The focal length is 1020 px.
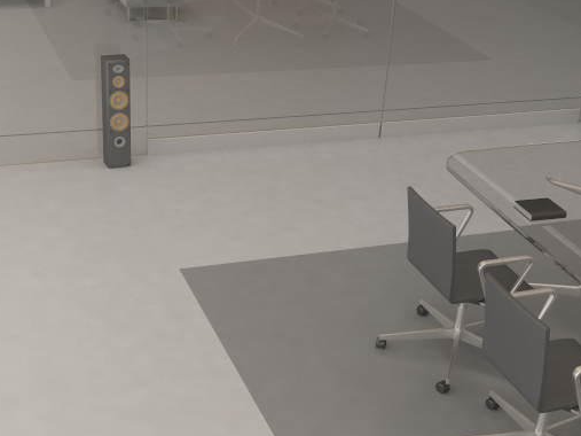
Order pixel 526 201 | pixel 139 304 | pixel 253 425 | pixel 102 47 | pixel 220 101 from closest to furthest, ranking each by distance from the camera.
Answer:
1. pixel 253 425
2. pixel 526 201
3. pixel 139 304
4. pixel 102 47
5. pixel 220 101

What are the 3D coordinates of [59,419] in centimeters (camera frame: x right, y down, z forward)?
(-97, 84, 421)

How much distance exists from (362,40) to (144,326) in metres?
2.99

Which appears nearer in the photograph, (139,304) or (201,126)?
(139,304)

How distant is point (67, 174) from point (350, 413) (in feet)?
9.48

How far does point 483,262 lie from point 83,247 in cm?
233

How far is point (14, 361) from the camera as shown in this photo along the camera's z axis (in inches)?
180

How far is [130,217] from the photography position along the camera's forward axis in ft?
19.6

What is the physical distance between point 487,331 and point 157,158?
10.9 ft

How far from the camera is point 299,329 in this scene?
16.3 ft

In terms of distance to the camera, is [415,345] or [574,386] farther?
[415,345]

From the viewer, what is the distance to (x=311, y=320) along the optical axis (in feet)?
16.6

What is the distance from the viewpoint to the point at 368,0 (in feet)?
22.7

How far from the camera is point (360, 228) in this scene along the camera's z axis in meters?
6.04

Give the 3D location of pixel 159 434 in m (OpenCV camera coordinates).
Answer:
(-0.54, 0.90, 4.16)

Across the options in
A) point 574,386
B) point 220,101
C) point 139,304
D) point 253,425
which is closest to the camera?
point 574,386

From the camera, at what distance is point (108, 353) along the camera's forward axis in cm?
467

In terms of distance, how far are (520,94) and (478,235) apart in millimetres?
2033

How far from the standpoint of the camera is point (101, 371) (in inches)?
179

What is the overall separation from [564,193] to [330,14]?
256 cm

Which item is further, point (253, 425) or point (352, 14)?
point (352, 14)

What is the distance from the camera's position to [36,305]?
5.01 metres

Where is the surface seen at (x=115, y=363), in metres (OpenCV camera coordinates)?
(-0.80, 0.66, 4.61)
